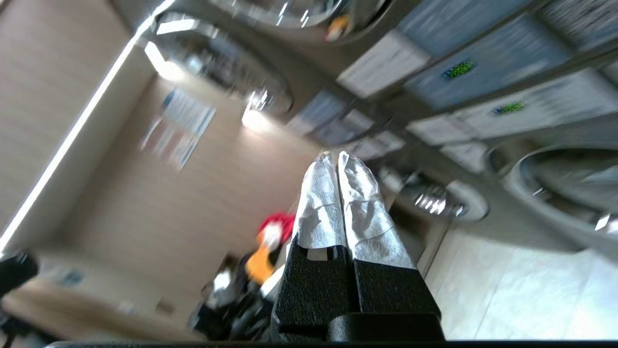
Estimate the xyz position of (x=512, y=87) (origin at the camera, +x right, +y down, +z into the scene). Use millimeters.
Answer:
(344, -148, 535)

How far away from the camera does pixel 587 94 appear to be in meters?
0.479

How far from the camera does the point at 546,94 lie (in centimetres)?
51.4

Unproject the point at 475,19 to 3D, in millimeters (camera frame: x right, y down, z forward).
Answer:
(237, -224, 452)

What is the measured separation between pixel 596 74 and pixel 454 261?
156.1 centimetres

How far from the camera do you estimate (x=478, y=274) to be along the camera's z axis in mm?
1612

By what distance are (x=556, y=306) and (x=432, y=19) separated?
4.302ft

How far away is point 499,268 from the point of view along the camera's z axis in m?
1.525

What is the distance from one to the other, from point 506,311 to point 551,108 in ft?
3.964

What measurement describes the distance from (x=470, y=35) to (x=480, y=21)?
0.031 m

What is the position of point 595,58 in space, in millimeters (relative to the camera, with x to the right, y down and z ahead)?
(385, -157, 424)

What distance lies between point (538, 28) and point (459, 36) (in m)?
0.104

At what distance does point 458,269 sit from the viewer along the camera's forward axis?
174.6 cm

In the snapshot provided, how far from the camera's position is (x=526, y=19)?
1.371 ft

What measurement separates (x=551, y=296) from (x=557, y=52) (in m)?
1.224

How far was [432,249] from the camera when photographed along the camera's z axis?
6.564 feet

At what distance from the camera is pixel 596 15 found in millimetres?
377

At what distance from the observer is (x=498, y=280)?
4.903 feet
